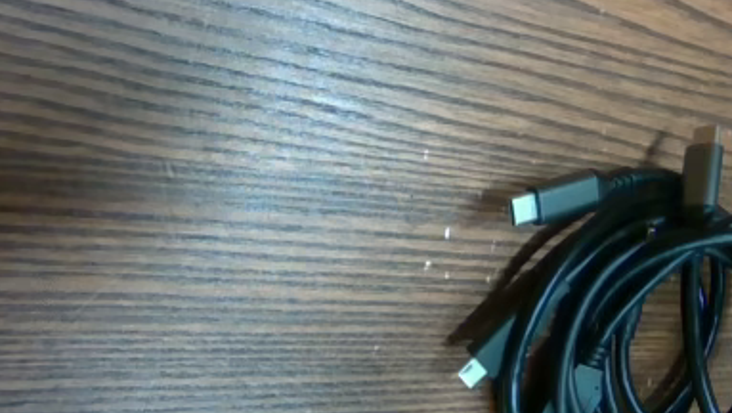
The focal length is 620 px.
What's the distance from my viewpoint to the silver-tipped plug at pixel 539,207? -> 16 centimetres
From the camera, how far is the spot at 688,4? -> 19 centimetres
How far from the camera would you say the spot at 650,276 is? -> 17 centimetres
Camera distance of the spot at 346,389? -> 17 centimetres
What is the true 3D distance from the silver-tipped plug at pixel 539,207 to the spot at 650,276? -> 4 centimetres
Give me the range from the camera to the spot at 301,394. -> 17 centimetres
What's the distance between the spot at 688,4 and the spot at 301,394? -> 17 centimetres
